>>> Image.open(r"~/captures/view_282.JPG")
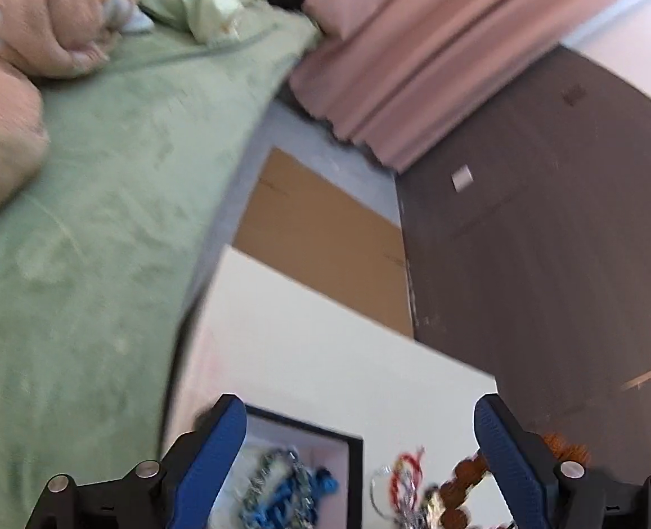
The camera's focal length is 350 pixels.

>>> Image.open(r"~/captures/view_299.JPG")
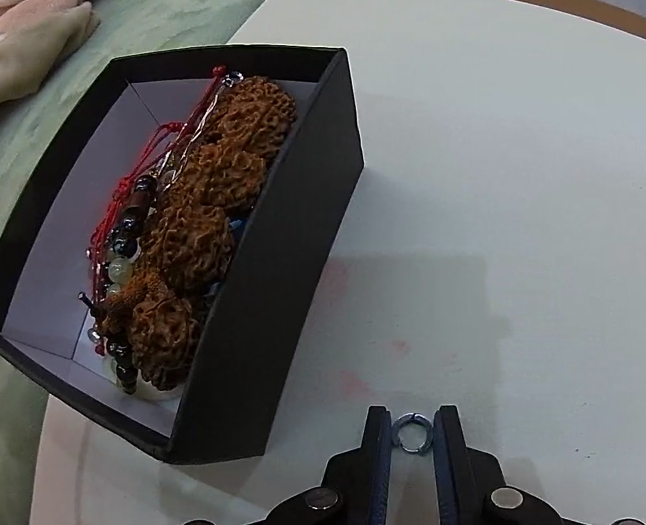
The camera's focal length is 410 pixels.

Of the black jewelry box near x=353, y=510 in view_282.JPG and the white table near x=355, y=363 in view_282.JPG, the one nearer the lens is the black jewelry box.
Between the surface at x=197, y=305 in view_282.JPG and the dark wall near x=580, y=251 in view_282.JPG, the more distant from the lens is the dark wall near x=580, y=251 in view_282.JPG.
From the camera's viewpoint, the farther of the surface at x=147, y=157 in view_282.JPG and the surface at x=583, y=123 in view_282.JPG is the surface at x=583, y=123 in view_282.JPG.
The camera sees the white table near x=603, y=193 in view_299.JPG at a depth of 0.135 metres.
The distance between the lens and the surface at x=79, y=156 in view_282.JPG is 0.255 metres.
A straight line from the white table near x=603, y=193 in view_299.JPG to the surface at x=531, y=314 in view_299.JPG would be 0.064 metres long.
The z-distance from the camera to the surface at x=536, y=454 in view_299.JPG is 0.105 metres.
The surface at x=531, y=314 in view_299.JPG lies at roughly 0.124 metres from the camera.
